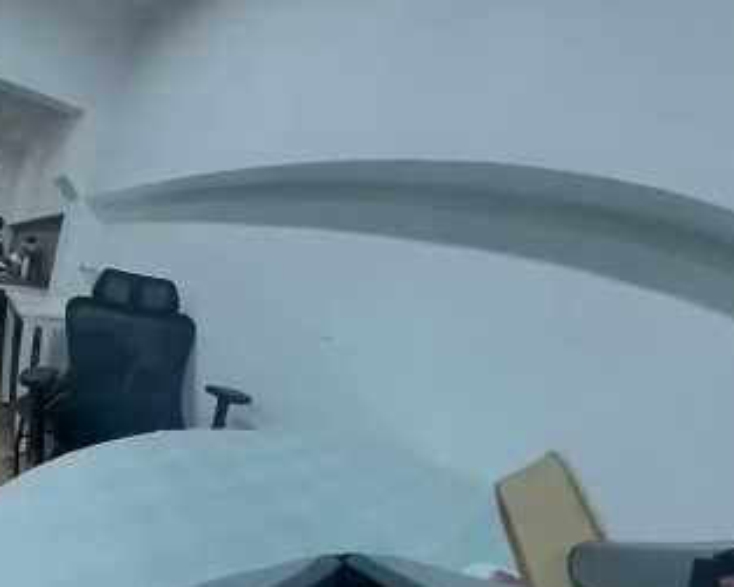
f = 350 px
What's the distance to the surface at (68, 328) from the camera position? roughly 41.7 in
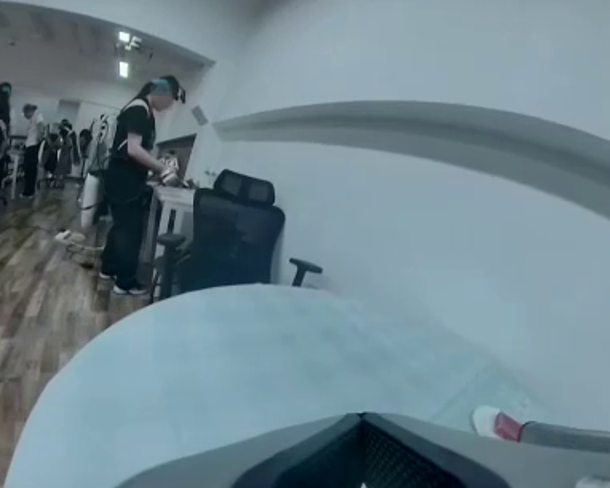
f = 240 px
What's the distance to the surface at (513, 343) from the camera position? roughly 21.3 in
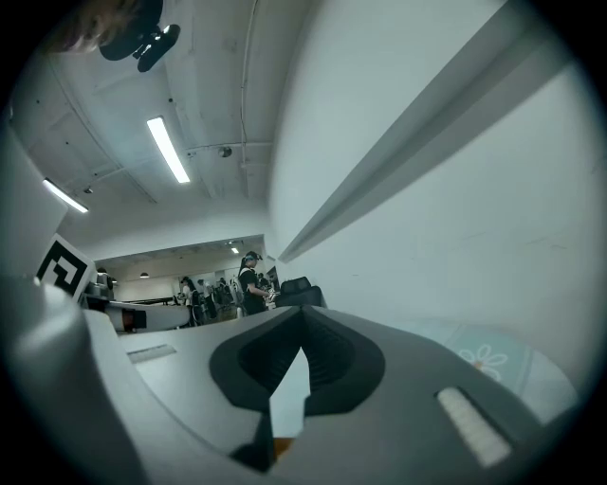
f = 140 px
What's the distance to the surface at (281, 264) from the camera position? roughly 123.5 in
